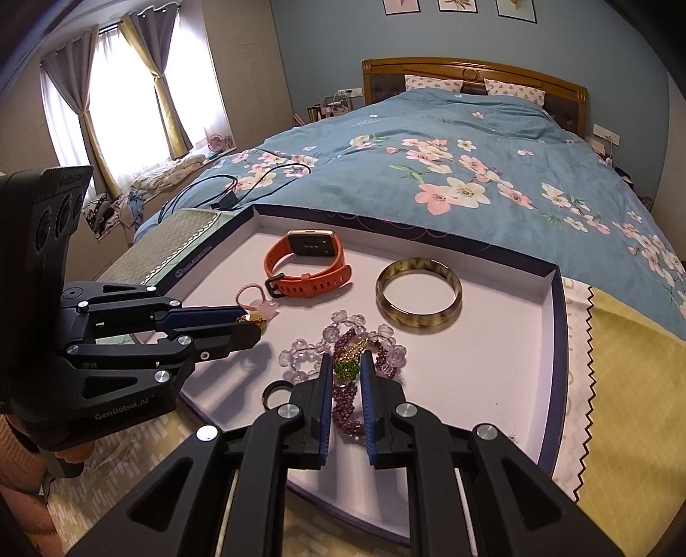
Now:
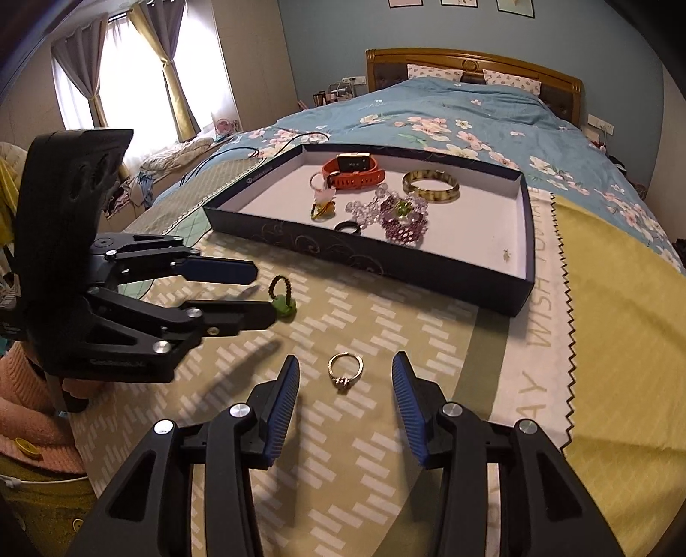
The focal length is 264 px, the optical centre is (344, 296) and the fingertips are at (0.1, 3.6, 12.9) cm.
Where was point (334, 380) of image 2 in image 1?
out of view
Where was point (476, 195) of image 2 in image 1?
[486, 301]
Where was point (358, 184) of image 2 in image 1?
[310, 292]
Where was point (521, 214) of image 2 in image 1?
[550, 344]
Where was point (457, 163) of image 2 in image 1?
[461, 248]
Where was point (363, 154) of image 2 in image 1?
[324, 231]
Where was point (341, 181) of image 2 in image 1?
[286, 288]
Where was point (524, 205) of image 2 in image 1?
[555, 326]
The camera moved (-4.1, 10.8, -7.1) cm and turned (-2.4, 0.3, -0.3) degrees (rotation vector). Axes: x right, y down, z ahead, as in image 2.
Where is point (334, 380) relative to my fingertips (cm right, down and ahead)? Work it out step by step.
Match in image 1: out of view, so can't triangulate
Depth: about 13.5 cm
Right of the camera: about -0.5 cm
Down from the camera: about 4.5 cm
From the fingertips = (right, down, depth) - fingertips = (-0.5, 4.5, 13.5) - (0.1, 3.6, 12.9) = (-0.6, 0.9, 0.6) cm
Would closing now pinch that exact spot? yes
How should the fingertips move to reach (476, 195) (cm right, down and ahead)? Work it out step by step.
Match in image 1: (486, 301)
Lens distortion: too large to triangulate
Depth: about 24.3 cm
Right of the camera: about 14.2 cm
Down from the camera: about -10.9 cm
From the fingertips = (right, down, depth) - fingertips = (14.2, -10.9, 24.3) - (0.1, 3.6, 12.9) = (14.1, -14.5, 11.4) cm
Would closing now pinch that exact spot? no
